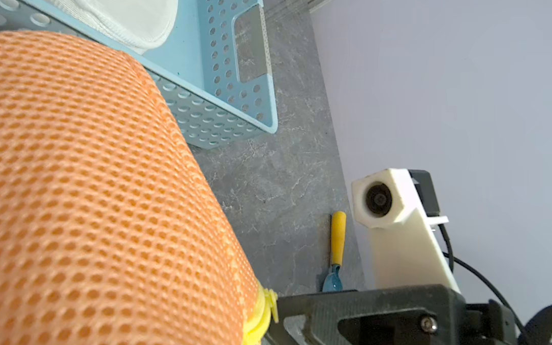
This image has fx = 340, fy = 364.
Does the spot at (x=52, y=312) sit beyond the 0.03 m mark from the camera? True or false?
true
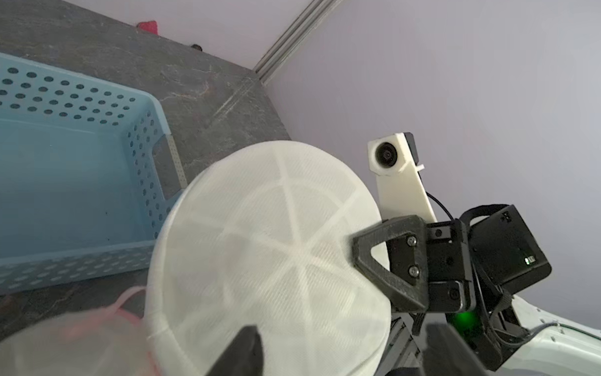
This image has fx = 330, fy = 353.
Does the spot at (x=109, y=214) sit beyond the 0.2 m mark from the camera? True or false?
true
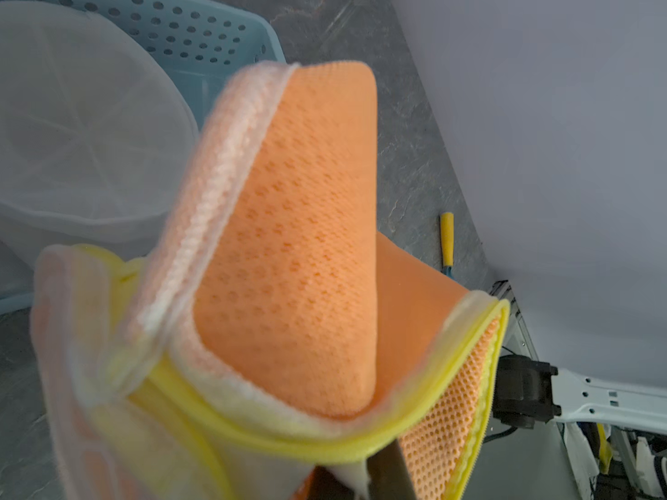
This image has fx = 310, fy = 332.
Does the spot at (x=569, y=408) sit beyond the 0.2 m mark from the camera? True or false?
true
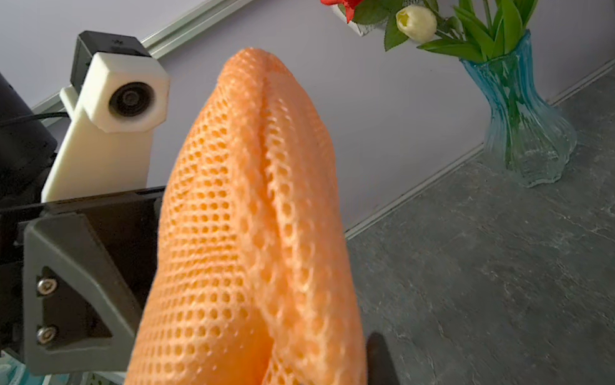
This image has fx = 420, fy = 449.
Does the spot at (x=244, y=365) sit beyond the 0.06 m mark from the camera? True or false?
true
